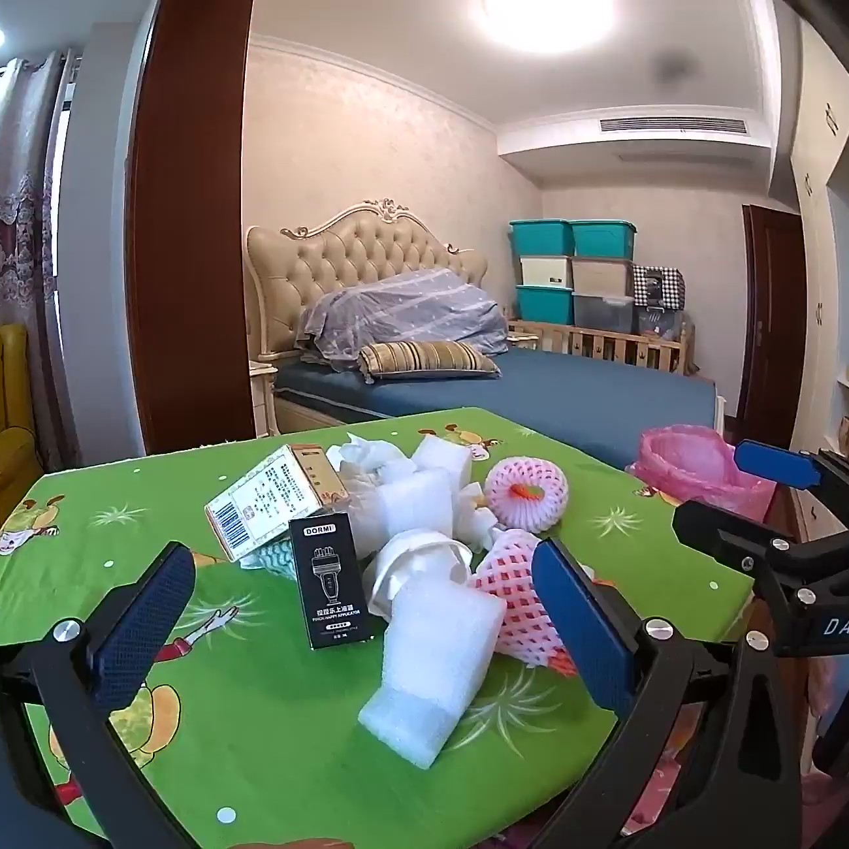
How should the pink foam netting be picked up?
Pinch it gently, since it's soft and squashes easily.
Width across the black box seen at (x=326, y=582), please. Use cm.
3.9cm
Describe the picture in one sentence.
A table with a green cartoon-print cover holds a pile of small boxes and white and pink foam packaging in a bedroom, with black and blue gripper jaws in the foreground.
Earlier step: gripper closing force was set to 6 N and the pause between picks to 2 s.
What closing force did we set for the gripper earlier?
It was set to 6 N.
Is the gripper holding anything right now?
No, its jaws are open with nothing between them.
Who's farther from the camera here, the beige carton seen at (x=271, y=500) or the black box seen at (x=326, y=582)?
the beige carton
